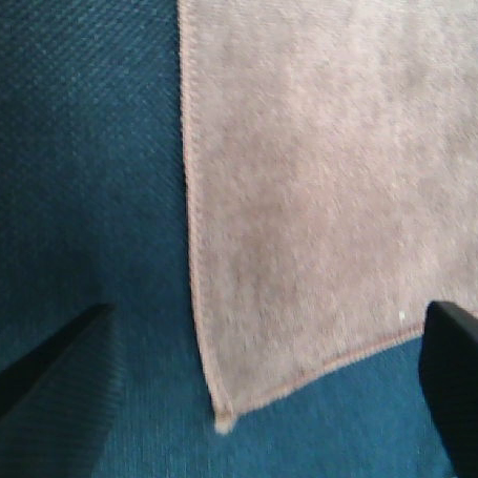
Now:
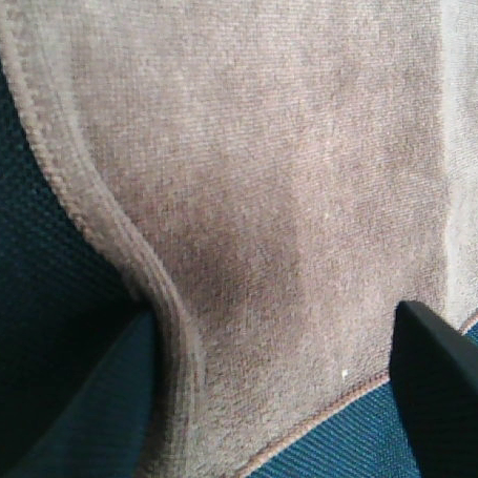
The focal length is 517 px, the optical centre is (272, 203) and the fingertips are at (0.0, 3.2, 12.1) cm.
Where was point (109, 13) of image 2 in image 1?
[247, 23]
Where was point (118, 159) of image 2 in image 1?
[242, 120]
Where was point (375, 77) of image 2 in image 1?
[439, 77]
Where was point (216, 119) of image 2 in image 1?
[312, 100]
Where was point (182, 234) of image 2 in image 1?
[282, 179]
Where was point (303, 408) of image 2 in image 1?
[365, 333]
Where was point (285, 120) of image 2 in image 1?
[364, 105]
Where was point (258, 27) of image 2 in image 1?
[349, 35]
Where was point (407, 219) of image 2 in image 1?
[462, 196]
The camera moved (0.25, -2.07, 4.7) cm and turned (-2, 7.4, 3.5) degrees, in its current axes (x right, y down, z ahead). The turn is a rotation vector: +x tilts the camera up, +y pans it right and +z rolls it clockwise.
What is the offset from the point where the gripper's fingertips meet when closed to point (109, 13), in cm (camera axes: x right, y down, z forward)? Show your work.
In image 1: (247, 23)
Lens distortion: small
With the camera's turn undone = (247, 23) rotated by (2, -7.4, -3.5) degrees = (167, 3)
Shift in x = 167 - 109 = 58 px
Pixels from centre = 167 - 272 = -105 px
Depth = (focal length * move right - pixels from centre * move ahead) / shift = (517 * 0.25 - (-105) * 4.7) / 58 = (129.25 - (-493.5)) / 58 = 622.75 / 58 = 10.7 cm
Right of the camera = (x - centre x) * depth / focal length = (109 - 272) * 10.7 / 517 = -3.4 cm
Down from the camera = (y - centre y) * depth / focal length = (13 - 203) * 10.7 / 517 = -3.9 cm
From the fingertips = (right, down, depth) - fingertips = (-3.4, -3.9, 10.7) - (0.0, 3.2, 12.1) = (-3.4, -7.1, -1.4) cm
If I closed now, would that point be between the fingertips? no
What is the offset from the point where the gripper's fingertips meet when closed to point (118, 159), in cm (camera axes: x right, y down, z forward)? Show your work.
In image 1: (242, 120)
Lens distortion: small
With the camera's turn undone = (242, 120) rotated by (2, -7.4, -3.5) degrees = (168, 104)
Shift in y = 104 - 159 = -55 px
Pixels from centre = 104 - 203 = -99 px
Depth = (focal length * move down - pixels from centre * move ahead) / shift = (517 * (-2.07) - (-99) * 4.7) / (-55) = (-1070.19 - (-465.3)) / (-55) = -604.89 / (-55) = 11.0 cm
Right of the camera = (x - centre x) * depth / focal length = (118 - 272) * 11.0 / 517 = -3.3 cm
Down from the camera = (y - centre y) * depth / focal length = (159 - 203) * 11.0 / 517 = -0.9 cm
From the fingertips = (right, down, depth) - fingertips = (-3.3, -0.9, 11.0) - (0.0, 3.2, 12.1) = (-3.3, -4.1, -1.1) cm
If I closed now, would that point be between the fingertips? no
